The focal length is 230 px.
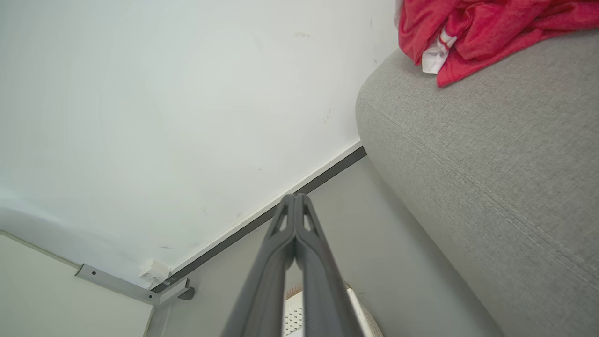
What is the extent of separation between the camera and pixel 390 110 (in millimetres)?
326

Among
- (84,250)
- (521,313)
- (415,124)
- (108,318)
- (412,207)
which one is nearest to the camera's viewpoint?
(521,313)

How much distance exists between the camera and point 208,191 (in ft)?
2.66

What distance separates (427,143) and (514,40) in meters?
0.12

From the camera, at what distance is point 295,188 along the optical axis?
0.84 m

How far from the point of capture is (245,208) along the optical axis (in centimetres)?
88.1

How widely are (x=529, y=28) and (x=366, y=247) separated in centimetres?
50.1

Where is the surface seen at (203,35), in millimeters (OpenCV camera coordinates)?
(-232, -368, 546)

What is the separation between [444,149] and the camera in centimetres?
23.3

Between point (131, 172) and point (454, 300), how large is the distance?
0.92 meters

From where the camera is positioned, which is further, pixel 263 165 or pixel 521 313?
pixel 263 165

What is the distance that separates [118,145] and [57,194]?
32.0 cm

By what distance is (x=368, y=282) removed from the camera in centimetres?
53.2

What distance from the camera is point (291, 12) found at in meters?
0.54

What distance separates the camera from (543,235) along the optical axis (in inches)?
5.84

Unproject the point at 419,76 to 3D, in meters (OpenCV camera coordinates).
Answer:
(0.160, -0.146, 0.299)

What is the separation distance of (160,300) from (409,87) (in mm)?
1103

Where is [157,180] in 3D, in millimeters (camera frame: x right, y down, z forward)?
(-472, -19, 760)

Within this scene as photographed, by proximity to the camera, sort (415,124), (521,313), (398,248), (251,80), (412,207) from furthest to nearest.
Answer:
(251,80), (398,248), (412,207), (415,124), (521,313)

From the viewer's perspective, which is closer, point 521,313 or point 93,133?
point 521,313

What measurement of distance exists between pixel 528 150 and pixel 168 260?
1164mm

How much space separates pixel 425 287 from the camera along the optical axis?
45.3cm

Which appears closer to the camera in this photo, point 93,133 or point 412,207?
point 412,207
